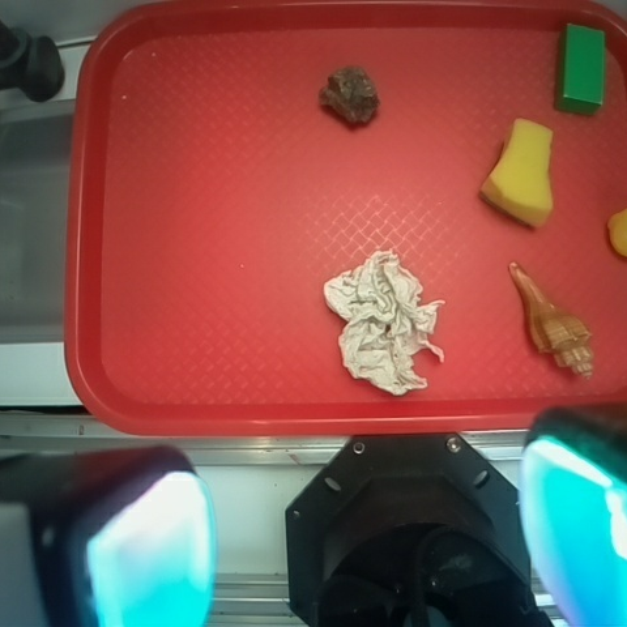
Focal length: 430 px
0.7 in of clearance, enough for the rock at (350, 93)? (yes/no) No
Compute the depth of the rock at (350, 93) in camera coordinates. About 28.9 cm from the camera.
